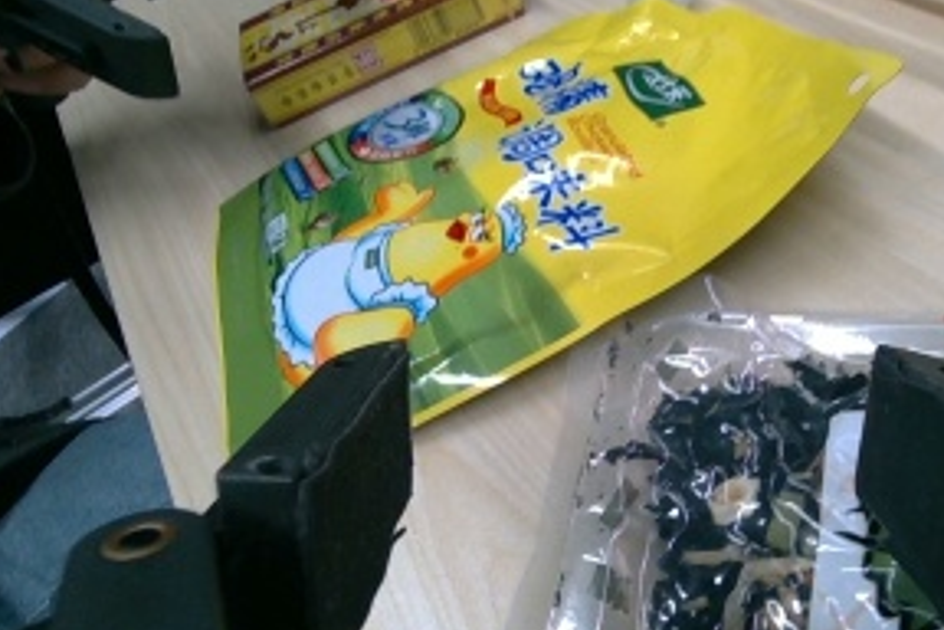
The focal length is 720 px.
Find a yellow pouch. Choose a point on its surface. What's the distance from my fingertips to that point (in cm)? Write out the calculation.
Where the fingertips would meet: pixel (623, 376), depth ≈ 11.2 cm
Yellow pouch: pixel (529, 188), depth ≈ 20.8 cm
Forward = object depth - fingertip depth = 20.8 - 11.2 = 9.6 cm
Right of the fingertips ≈ -2.0 cm
Down from the fingertips ≈ -4.9 cm
Straight-line distance = √(forward² + right² + down²) = √(9.6² + (-2.0)² + (-4.9)²) = 11.0 cm
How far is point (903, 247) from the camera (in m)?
0.187
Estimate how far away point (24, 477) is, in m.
0.359
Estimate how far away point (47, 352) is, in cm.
124.1
